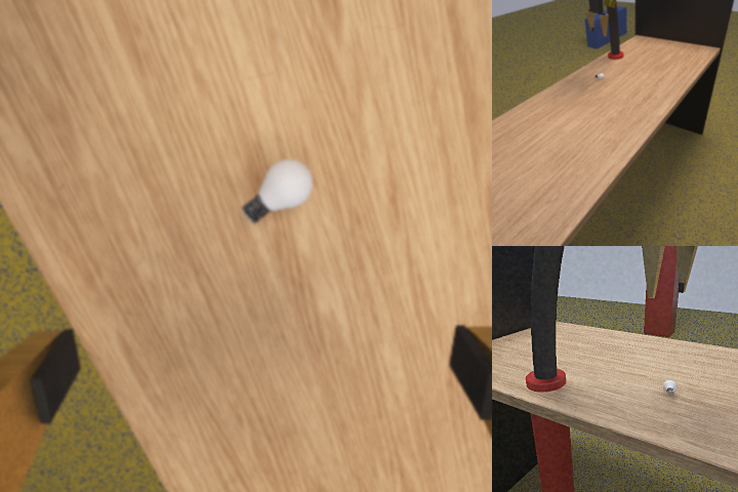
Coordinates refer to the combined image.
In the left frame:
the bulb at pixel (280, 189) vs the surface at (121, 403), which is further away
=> surface at (121, 403)
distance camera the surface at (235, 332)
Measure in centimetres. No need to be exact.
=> 35
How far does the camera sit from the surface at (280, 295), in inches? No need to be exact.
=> 13
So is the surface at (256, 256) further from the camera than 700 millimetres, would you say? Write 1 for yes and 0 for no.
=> 0
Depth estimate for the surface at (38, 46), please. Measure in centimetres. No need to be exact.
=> 28
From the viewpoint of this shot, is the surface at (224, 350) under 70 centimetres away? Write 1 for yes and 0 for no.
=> 1
